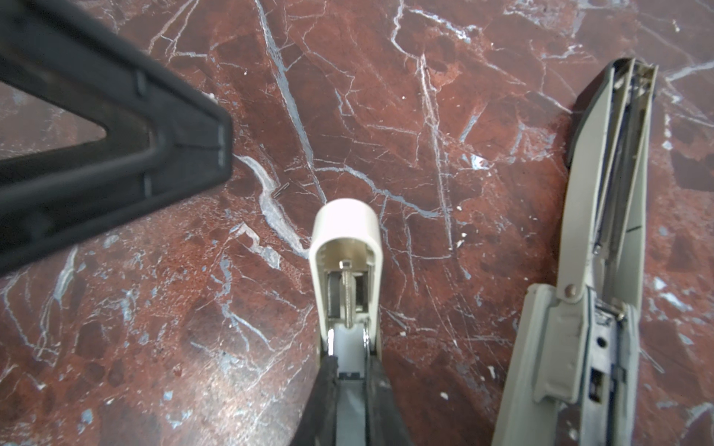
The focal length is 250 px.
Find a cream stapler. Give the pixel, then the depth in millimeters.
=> (602,239), 115 mm
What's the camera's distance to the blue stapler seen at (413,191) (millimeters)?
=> No blue stapler in view
